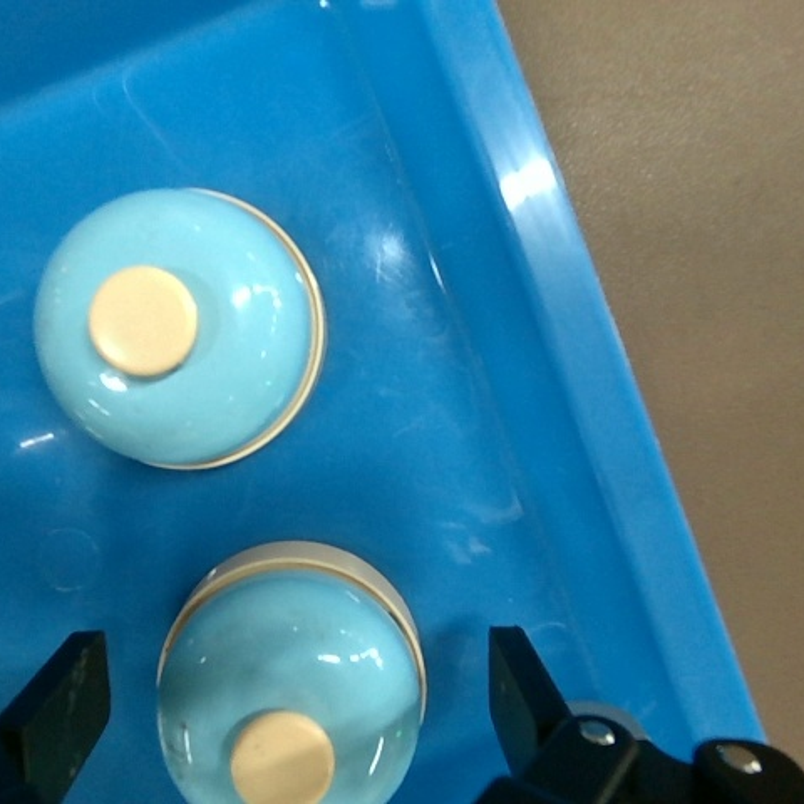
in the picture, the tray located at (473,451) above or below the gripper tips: Above.
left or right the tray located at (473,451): Right.
